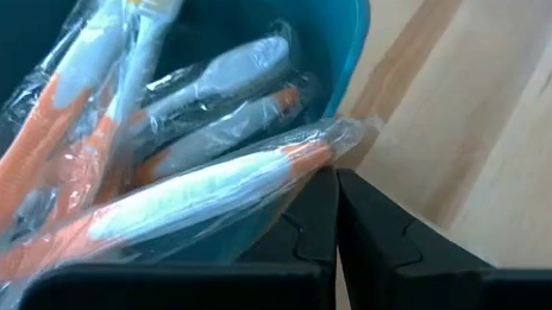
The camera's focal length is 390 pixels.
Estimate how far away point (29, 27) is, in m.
0.154
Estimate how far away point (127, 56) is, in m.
0.123
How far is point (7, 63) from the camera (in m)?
0.153
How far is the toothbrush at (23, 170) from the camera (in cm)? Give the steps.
Physical size ≈ 1.2 cm
Opposite edges: (2, 157), (37, 179)
Apparent size = sqrt((37 - 2)^2 + (179 - 157)^2) = 41 px
Depth = focal length * physical size / apparent size = 390 * 1.2 / 41 = 11.4 cm
